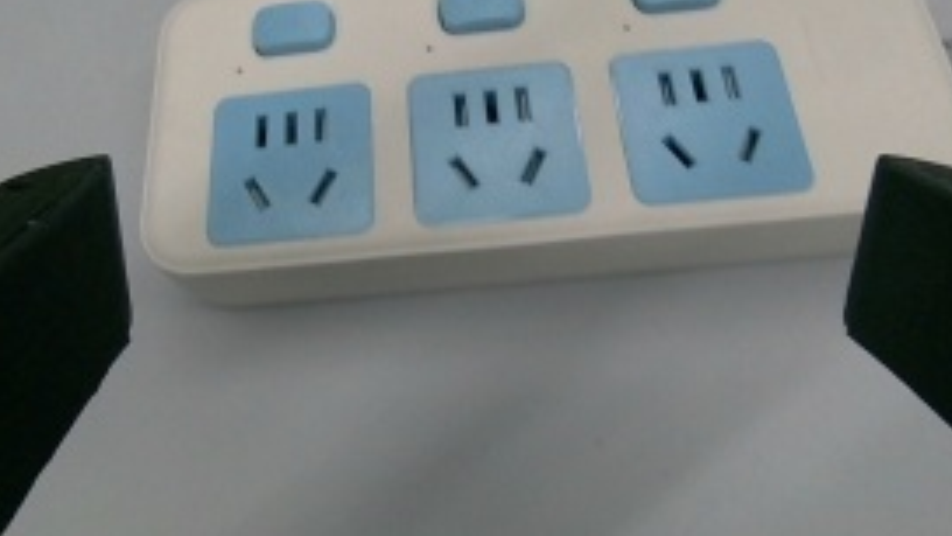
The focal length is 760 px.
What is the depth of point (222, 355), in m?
0.171
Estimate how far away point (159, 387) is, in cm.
17.0
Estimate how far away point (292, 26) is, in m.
0.169
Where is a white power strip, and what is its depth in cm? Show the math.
Pixel: (624, 106)
Edges: (153, 157), (950, 73)
Size in the image = √((950 - 153)² + (157 - 73)²) = 801 px
Physical size ≈ 16.4 cm
Depth = focal length × physical size / size in the image = 760 × 16.4 / 801 = 15.6 cm
